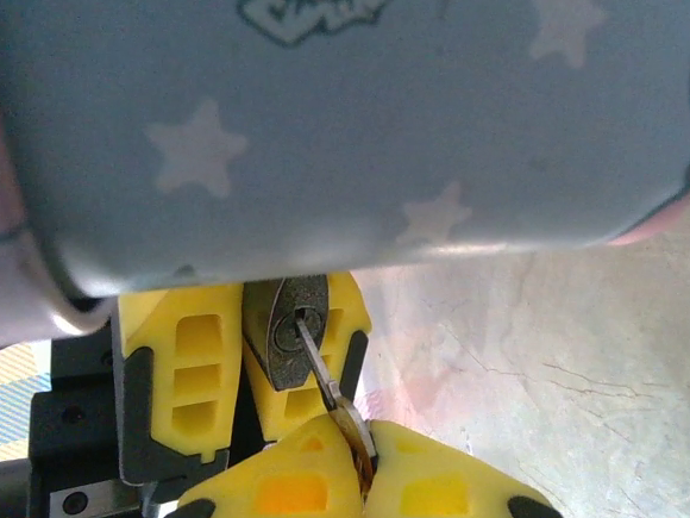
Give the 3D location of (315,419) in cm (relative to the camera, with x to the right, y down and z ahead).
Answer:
(-0.5, 3.0, 8.7)

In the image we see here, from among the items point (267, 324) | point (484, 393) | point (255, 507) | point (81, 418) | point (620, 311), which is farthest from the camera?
point (484, 393)

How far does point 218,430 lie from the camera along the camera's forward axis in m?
0.120

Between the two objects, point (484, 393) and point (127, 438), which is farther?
point (484, 393)

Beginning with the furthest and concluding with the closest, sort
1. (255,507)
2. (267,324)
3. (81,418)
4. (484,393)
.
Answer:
1. (484,393)
2. (81,418)
3. (267,324)
4. (255,507)

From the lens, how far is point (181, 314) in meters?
0.104

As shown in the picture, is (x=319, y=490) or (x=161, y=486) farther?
(x=161, y=486)

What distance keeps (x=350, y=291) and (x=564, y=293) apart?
0.051 m

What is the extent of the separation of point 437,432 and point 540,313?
13.5cm

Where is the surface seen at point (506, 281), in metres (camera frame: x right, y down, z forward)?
(0.044, 0.006, 0.126)

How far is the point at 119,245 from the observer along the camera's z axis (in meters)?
0.049

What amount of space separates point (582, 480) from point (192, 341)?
3.95 inches

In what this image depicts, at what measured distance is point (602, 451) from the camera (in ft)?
0.332

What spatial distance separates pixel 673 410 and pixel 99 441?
142mm

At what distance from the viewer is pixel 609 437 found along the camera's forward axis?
98 mm

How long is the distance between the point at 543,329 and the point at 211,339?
0.080 metres

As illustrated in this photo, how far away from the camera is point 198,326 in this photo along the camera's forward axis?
0.109 metres

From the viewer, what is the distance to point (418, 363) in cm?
23.1

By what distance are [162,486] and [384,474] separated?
80 millimetres

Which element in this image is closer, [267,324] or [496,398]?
[267,324]

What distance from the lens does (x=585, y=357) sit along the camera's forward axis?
0.327 feet

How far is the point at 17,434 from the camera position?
673 mm

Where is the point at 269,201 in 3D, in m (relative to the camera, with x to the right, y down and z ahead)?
(-0.008, -0.006, 0.049)
